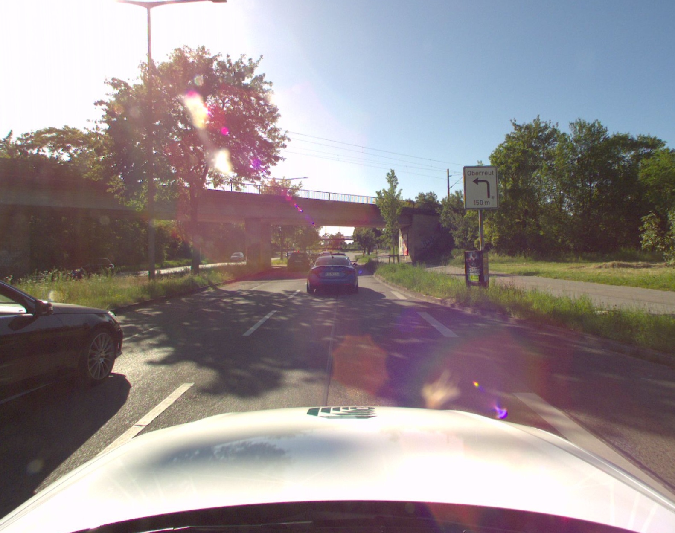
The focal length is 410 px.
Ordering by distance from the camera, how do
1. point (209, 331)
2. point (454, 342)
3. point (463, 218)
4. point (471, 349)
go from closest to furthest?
point (471, 349)
point (454, 342)
point (209, 331)
point (463, 218)

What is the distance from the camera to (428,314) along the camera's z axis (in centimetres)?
1013

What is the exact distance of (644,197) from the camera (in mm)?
36911

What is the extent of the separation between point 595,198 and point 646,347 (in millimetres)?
37301

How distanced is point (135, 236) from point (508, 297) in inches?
2202

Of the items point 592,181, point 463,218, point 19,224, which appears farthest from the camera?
point 463,218

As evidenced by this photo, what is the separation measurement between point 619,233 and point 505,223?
30.9 feet

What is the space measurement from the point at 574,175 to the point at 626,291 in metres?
27.7

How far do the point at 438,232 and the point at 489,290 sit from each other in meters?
35.8

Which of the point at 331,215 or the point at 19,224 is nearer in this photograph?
the point at 19,224

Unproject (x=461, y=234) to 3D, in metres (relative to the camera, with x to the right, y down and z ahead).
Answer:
(12.05, -3.13, 40.16)

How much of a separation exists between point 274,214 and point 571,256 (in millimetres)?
24207

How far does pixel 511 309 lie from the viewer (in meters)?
9.33

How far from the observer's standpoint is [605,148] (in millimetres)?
36296

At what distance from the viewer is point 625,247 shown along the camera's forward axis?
30.3 meters

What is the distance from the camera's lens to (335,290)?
1470 cm

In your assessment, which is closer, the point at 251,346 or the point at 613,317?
the point at 251,346

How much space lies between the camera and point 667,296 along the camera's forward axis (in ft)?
36.3

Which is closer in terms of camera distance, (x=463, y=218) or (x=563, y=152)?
(x=563, y=152)

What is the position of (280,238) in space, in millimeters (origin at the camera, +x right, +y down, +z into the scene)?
(-7875, -3843, 56800)

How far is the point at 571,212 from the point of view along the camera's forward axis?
119 ft

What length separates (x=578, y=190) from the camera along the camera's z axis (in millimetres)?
35093

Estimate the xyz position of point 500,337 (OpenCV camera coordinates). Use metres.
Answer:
(2.87, 1.24, 7.36)
